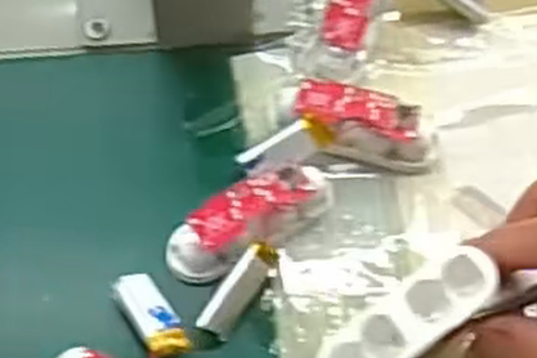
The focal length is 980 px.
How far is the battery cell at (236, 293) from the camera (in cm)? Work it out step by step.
Endpoints: (269, 245), (207, 333)
Physical size: about 3.6 cm
Size in the image = sqrt((269 - 207)^2 + (333 - 245)^2) = 108 px
Distance from the camera = focal length * physical size / size in the image = 980 * 3.6 / 108 = 32.7 cm
